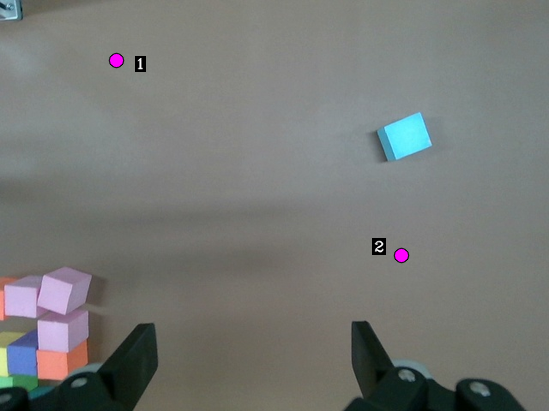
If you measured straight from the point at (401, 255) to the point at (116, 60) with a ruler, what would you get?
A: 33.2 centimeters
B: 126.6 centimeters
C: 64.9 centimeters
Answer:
C
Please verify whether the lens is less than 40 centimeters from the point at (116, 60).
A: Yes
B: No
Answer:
B
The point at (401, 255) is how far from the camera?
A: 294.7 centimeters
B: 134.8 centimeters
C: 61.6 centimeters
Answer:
C
